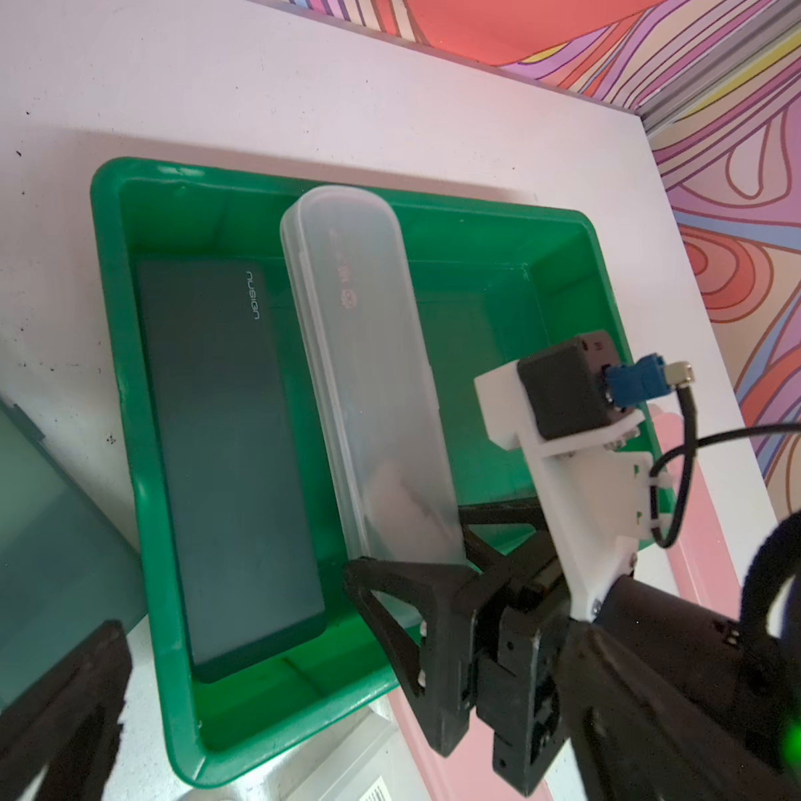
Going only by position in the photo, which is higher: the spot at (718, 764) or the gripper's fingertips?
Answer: The gripper's fingertips.
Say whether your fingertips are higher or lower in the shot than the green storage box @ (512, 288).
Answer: Lower.
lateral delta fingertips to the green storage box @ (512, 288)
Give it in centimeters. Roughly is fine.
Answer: 15 right
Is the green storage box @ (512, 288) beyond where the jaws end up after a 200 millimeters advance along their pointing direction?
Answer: Yes.
